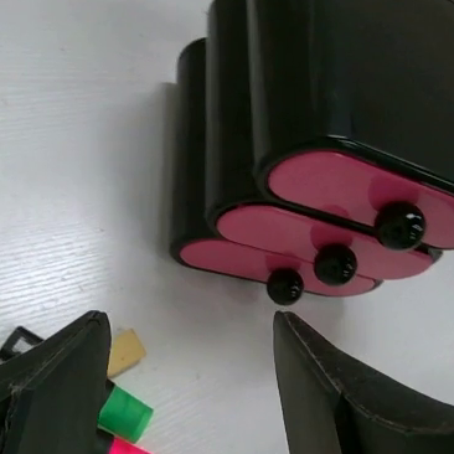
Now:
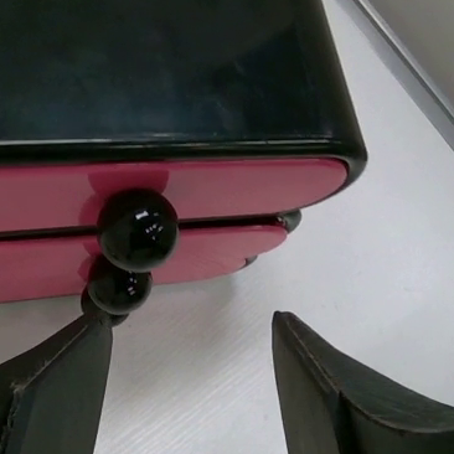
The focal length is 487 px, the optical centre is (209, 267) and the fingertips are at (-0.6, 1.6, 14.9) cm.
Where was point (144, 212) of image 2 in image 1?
[412, 214]
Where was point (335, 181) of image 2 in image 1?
out of view
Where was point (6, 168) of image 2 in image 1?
[371, 165]
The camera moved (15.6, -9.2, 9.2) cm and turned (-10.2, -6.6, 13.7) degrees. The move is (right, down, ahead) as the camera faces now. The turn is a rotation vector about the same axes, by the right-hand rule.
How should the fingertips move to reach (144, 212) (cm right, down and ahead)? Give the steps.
In image 1: (412, 214)
Lens distortion: small
Corrected for the turn = (412, 214) rotated by (10.2, 6.6, -13.7) degrees = (461, 59)
Disparity in x = 461 - 144 = 317 px
Pixels from centre = 461 - 209 = 252 px
Depth = (focal length × move right - pixels from centre × move ahead) / disparity = (487 × 15.6 - 252 × 9.2) / 317 = (7597.2 - 2318.4) / 317 = 5278.8 / 317 = 16.7 cm
Right of the camera = (x - centre x) × depth / focal length = (144 - 209) × 16.7 / 487 = -2.2 cm
Down from the camera = (y - centre y) × depth / focal length = (212 - 267) × 16.7 / 487 = -1.9 cm
From the fingertips = (right, down, depth) - fingertips = (-2.2, -1.9, 16.7) - (-0.6, 1.6, 14.9) = (-1.6, -3.5, 1.8) cm
Between the fingers? no
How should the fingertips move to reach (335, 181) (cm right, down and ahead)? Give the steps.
In image 1: out of view, so can't triangulate
Depth by eye ≈ 19.8 cm
Right of the camera = (x - centre x) × depth / focal length = (335 - 209) × 19.8 / 487 = 5.1 cm
Down from the camera = (y - centre y) × depth / focal length = (181 - 267) × 19.8 / 487 = -3.5 cm
From the fingertips = (right, down, depth) - fingertips = (5.1, -3.5, 19.8) - (-0.6, 1.6, 14.9) = (5.7, -5.1, 4.9) cm
Between the fingers? no
